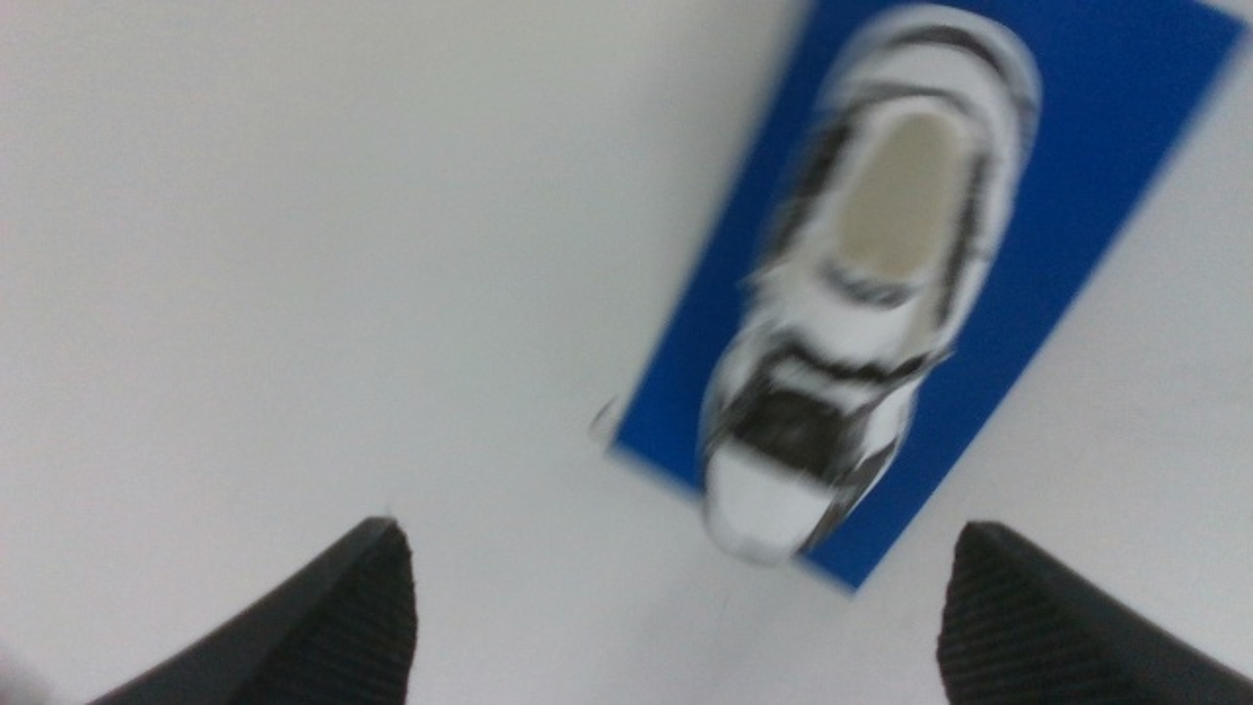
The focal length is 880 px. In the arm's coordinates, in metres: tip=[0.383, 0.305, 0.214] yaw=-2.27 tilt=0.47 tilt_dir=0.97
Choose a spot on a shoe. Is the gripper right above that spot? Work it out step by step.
Shoe: pixel (811, 353)
Spot straight below the gripper: (889, 298)
Gap right in the image ≈ -0.018 m
Gap up in the image ≈ -0.019 m
Image right, in the arm's axes = (cos(yaw), sin(yaw)) = (cos(-2.27), sin(-2.27)) = (-0.644, -0.765)
Image up, in the arm's axes = (-sin(yaw), cos(yaw)) = (0.765, -0.644)
Move = gap right * image right + gap up * image up = -0.018 * (-0.644, -0.765) + (-0.019) * (0.765, -0.644) = (-0.003, 0.026) m
New position = tip + move = (0.383, 0.305) + (-0.003, 0.026) = (0.380, 0.331) m
Length of the move = sqrt((-0.003)^2 + 0.026^2) = 0.026 m
Lined up (within 0.02 m)? 0.026 >= 0.02, so no
